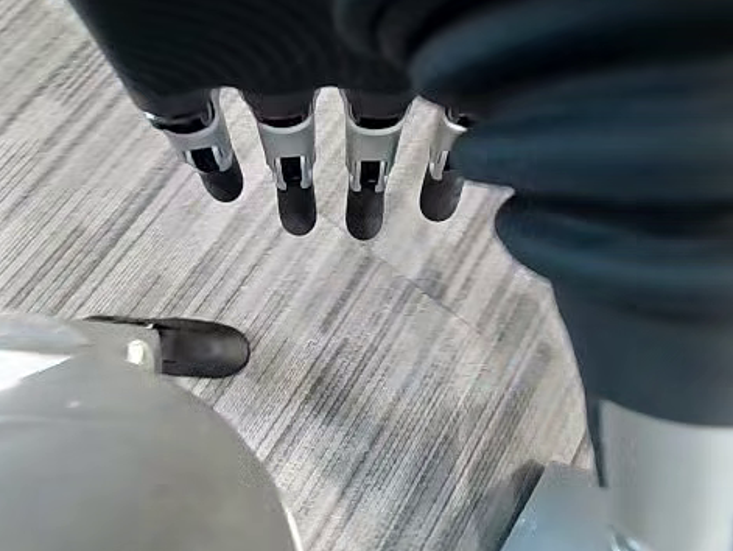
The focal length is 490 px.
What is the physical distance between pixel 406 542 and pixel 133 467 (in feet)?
1.456

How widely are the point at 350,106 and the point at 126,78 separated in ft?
0.181

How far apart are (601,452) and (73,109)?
60.8 cm

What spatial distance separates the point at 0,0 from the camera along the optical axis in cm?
52.7

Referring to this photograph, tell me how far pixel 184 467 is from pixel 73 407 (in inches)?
2.39

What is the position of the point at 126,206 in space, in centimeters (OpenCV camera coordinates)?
(-26.1, -7.5, 52.2)

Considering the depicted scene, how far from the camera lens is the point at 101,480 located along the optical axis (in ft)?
0.560

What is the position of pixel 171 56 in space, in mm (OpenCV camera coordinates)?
(-32, -36, 80)

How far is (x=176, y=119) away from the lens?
0.392 feet

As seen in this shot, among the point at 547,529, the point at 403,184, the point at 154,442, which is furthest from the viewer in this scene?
the point at 403,184

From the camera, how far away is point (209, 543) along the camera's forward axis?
17.7 centimetres

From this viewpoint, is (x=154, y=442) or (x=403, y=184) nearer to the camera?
(x=154, y=442)

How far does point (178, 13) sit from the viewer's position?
70mm

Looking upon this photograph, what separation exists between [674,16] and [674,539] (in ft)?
0.233

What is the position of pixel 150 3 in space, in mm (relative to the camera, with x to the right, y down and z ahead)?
(-30, -38, 69)

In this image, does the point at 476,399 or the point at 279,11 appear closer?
the point at 279,11

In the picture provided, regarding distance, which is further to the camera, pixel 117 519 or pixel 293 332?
pixel 293 332

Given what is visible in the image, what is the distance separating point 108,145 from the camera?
1.725 feet

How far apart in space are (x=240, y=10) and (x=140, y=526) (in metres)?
0.170

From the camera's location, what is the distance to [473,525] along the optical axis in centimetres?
56.5

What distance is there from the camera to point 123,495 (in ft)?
0.556

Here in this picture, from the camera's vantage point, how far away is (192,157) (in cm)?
14.9

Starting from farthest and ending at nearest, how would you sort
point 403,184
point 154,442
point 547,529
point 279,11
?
point 403,184
point 547,529
point 154,442
point 279,11
